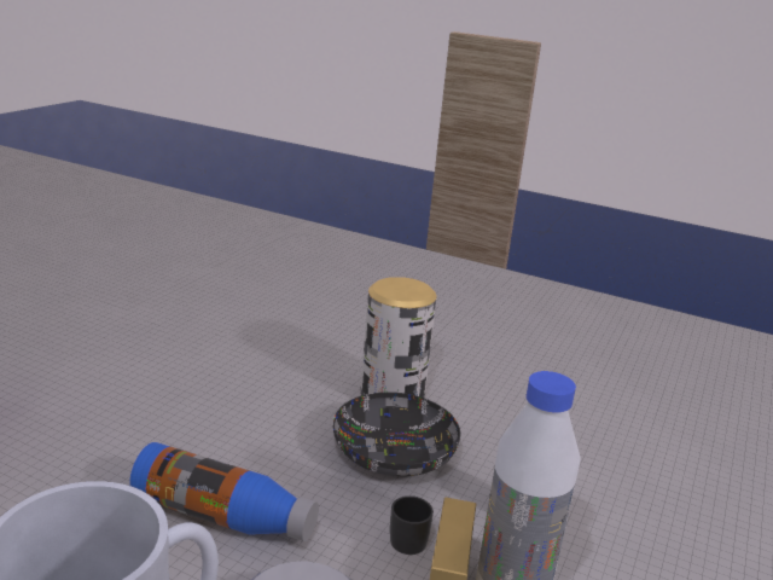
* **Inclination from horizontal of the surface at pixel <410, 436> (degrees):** 1
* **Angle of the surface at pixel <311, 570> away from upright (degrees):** 90
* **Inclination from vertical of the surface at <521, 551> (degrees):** 0
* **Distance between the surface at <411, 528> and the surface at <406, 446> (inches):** 5.5
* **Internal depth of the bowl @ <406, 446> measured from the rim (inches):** 1.0
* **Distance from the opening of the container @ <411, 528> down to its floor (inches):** 1.0
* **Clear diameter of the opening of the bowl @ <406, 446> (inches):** 4.4
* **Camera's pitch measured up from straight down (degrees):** 66
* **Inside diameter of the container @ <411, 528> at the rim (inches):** 1.1
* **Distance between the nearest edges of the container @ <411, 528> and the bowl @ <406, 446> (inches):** 1.6
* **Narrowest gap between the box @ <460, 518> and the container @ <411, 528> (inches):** 0.3
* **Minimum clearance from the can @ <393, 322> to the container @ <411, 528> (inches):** 6.4
